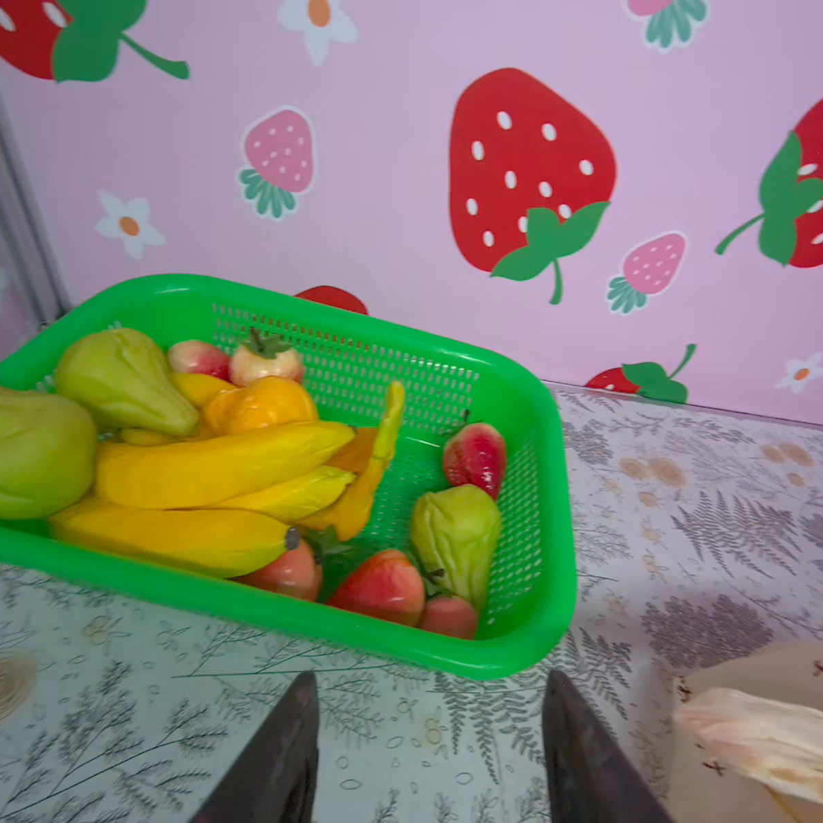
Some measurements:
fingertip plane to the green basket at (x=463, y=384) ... 13.1in
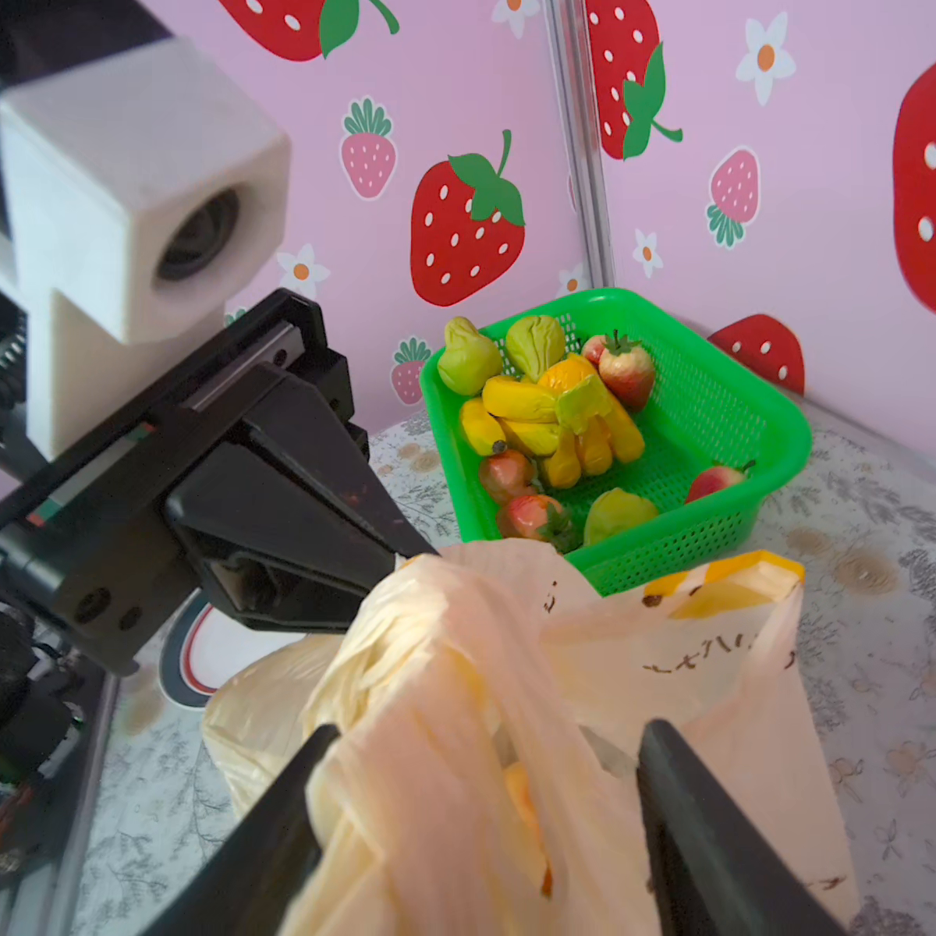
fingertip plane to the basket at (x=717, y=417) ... 14.6in
